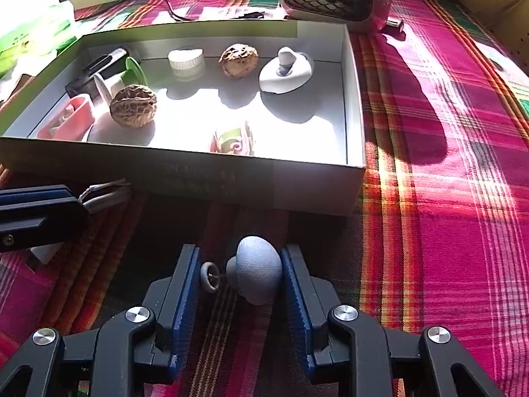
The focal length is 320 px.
The depth of the plaid cloth @ (470,164) is 15.6cm.
The breadth of the grey mushroom-shaped knob @ (259,275) is about 1.9cm.
Given the box @ (189,174) and the tissue pack @ (20,21), the farther one from the lens is the tissue pack.
